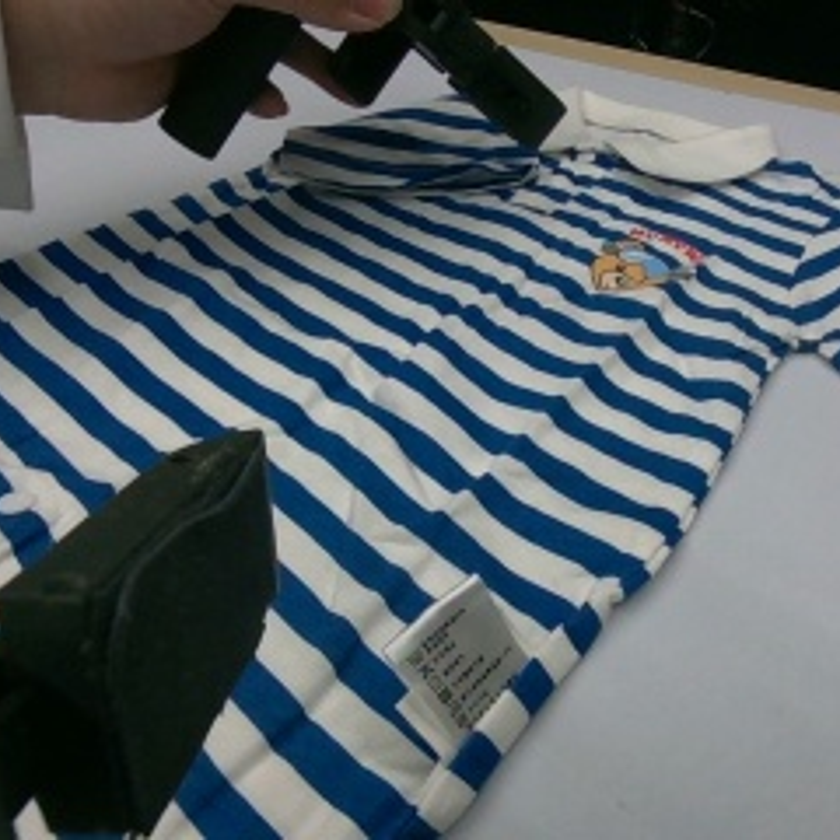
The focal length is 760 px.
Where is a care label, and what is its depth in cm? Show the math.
Position in the image: (463, 652)
Edge pixels: (410, 704), (506, 617)
Apparent span = sqrt((506 - 410)^2 + (704 - 617)^2) = 130 px
Actual span ≈ 2.6 cm
Depth = focal length * actual span / apparent span = 760 * 2.6 / 130 = 15.2 cm
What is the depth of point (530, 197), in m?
0.331
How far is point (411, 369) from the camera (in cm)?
24.3
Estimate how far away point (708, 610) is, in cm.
17.9
